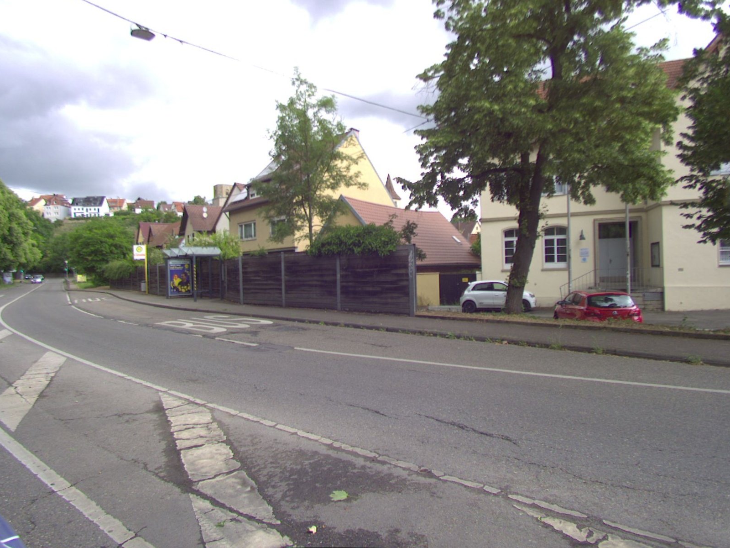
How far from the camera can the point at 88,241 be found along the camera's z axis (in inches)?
1785

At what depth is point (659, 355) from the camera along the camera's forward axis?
769cm

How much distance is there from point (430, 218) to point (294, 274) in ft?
74.0

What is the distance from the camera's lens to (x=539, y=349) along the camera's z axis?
8643 millimetres

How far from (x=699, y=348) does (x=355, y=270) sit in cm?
914

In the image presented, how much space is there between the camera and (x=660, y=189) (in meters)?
13.3

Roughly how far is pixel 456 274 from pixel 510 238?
7.79 m

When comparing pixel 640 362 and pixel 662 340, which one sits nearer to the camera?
pixel 640 362

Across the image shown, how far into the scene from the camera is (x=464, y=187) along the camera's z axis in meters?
15.5

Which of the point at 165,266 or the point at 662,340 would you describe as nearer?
the point at 662,340

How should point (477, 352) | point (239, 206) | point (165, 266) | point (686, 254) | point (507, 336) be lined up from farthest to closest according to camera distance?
point (239, 206), point (165, 266), point (686, 254), point (507, 336), point (477, 352)

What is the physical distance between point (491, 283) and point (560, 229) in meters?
7.67

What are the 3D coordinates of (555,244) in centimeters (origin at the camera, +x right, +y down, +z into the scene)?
(1124, -173, 2776)

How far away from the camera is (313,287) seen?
1630cm

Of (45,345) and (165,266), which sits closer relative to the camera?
(45,345)

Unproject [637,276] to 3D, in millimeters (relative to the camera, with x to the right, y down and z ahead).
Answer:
(13510, 146, 23693)

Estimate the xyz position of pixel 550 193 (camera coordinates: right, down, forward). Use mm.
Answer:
(6605, -2800, 16791)

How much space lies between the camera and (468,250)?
123 ft

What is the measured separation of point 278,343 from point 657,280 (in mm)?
19319

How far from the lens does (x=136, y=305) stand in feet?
79.3

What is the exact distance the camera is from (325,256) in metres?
15.8

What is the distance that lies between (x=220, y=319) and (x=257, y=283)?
131 inches

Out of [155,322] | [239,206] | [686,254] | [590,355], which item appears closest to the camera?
[590,355]
